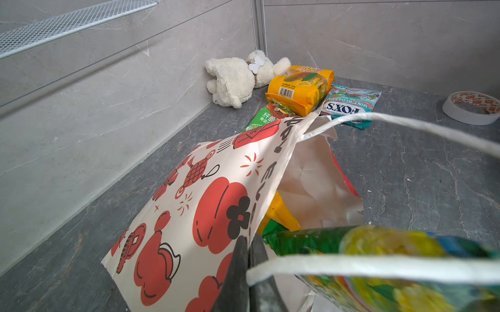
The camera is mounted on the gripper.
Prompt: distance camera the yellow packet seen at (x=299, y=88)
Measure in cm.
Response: about 46.9 cm

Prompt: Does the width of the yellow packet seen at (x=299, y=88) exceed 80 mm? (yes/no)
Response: yes

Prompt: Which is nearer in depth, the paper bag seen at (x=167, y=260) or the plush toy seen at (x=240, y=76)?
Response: the paper bag

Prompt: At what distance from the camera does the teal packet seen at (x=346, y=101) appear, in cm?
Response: about 45.4 cm

